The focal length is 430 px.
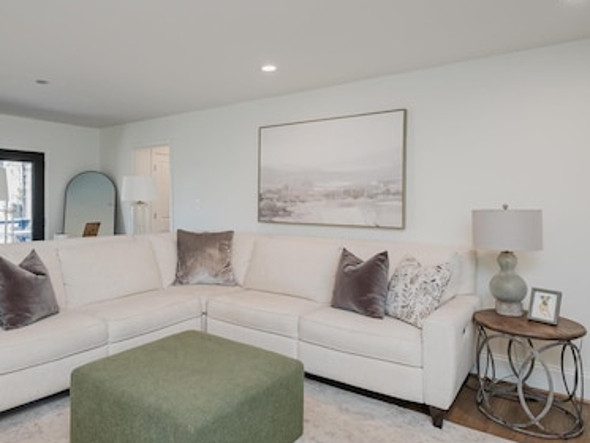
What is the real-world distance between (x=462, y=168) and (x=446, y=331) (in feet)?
4.87

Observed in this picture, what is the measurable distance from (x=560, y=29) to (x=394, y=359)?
2279 mm

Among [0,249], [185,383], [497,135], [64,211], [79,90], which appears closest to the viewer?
[185,383]

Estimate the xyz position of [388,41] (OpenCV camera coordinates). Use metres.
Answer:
(0.60, -1.20, 3.03)

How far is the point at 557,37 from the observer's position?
10.1 ft

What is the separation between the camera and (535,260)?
130 inches

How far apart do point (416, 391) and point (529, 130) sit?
200 cm

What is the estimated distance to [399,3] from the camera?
2.46 meters

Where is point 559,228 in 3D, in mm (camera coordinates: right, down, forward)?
(1781, 55, 3225)

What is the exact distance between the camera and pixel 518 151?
3.35m

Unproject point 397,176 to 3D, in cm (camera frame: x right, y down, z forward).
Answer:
(84, -38, 380)

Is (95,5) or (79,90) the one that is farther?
(79,90)

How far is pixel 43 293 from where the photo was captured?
2.67 meters

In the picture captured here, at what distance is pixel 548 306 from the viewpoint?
9.38 feet

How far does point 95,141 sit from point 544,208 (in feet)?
18.7

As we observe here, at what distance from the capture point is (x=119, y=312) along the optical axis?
2967mm

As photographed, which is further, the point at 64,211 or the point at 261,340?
the point at 64,211

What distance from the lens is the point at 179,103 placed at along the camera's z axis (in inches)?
184

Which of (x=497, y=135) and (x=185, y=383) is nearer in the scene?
(x=185, y=383)

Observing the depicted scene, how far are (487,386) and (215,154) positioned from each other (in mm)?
3464

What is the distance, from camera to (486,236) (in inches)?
113

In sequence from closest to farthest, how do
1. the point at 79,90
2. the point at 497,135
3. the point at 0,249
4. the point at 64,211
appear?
the point at 0,249 → the point at 497,135 → the point at 79,90 → the point at 64,211

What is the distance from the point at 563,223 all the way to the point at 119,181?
5.27 metres
